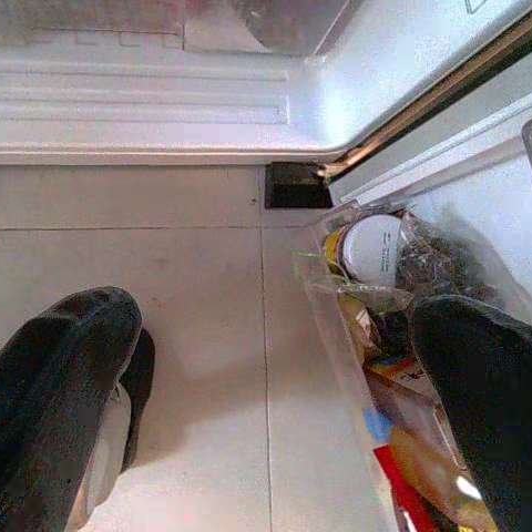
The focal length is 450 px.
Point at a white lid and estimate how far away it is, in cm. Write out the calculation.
Position in the image: (368, 252)
Edges: (366, 284), (373, 216)
Apparent span = sqrt((373 - 366)^2 + (284 - 216)^2) = 68 px
Actual span ≈ 6.0 cm
Depth = focal length * actual span / apparent span = 450 * 6.0 / 68 = 39.7 cm
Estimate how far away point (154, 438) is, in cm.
61.4
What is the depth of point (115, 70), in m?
0.508
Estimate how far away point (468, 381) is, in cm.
8.4
